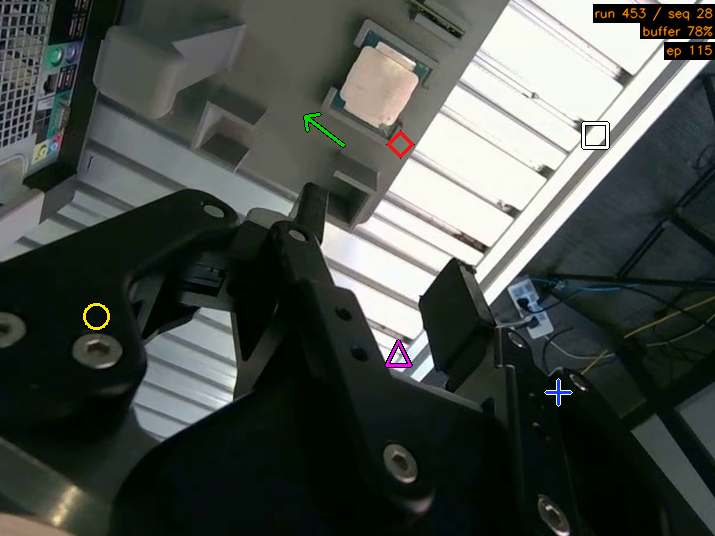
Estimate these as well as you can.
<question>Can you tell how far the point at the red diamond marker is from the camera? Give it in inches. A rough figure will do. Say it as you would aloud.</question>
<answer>Thirteen inches</answer>
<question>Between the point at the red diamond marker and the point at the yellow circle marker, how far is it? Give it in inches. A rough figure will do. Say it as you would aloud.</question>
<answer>Twelve inches</answer>
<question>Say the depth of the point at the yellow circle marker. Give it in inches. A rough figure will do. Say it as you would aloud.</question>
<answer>Three inches</answer>
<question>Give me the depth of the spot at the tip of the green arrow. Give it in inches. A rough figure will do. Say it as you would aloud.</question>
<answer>Thirteen inches</answer>
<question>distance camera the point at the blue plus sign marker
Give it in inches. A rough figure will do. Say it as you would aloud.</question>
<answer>Four inches</answer>
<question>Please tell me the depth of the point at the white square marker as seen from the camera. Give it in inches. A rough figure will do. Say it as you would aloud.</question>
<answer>Thirteen inches</answer>
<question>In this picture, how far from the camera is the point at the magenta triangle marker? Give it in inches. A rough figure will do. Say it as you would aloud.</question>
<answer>Eighteen inches</answer>
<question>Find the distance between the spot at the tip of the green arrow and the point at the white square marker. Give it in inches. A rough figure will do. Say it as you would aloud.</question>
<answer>Eight inches</answer>
